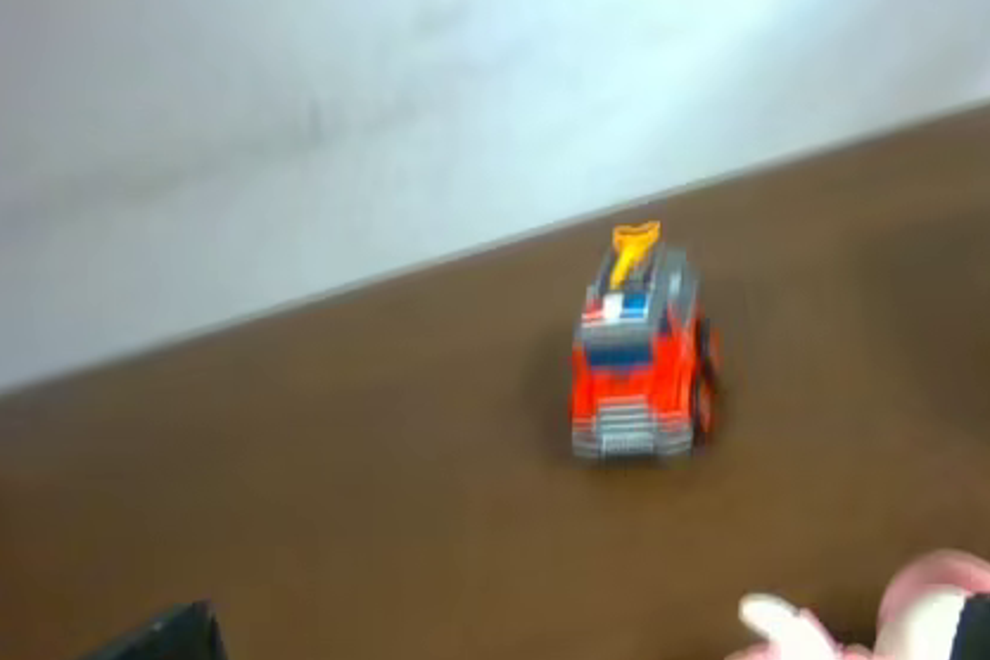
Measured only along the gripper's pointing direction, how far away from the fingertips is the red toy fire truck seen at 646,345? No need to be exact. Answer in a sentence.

Projected onto the approach axis, the distance from the fingertips to the red toy fire truck seen at 646,345 comes to 9 inches.

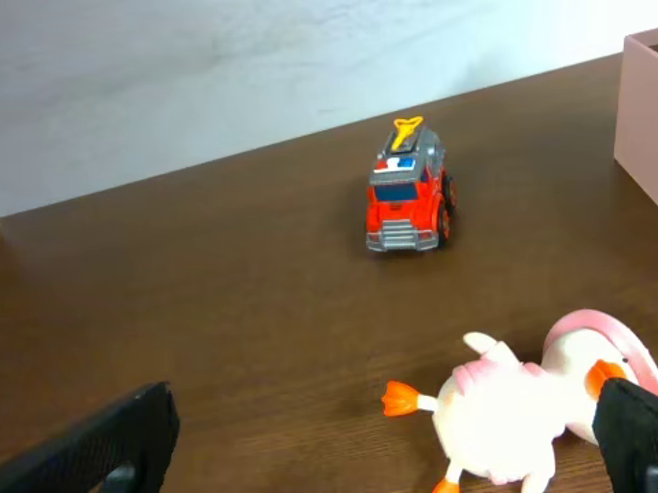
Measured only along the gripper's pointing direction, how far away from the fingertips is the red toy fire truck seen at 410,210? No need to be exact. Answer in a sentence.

Projected onto the approach axis, the distance from the fingertips to the red toy fire truck seen at 410,210 comes to 9 inches.

